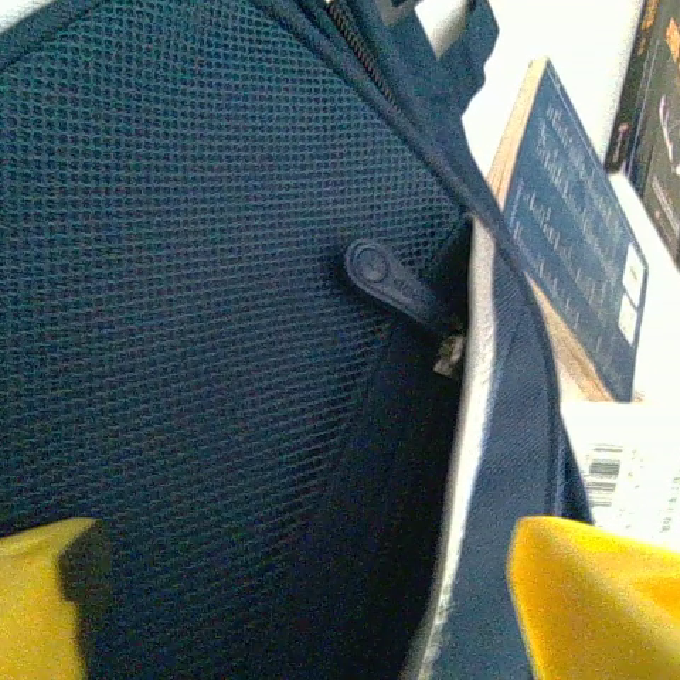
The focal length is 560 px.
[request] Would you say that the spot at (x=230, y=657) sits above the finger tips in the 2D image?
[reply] no
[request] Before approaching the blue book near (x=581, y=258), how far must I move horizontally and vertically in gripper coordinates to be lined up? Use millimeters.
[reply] right: 157 millimeters / down: 24 millimeters
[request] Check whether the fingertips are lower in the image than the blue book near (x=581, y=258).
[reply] yes
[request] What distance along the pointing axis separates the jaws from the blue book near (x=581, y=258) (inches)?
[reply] 9.4 inches
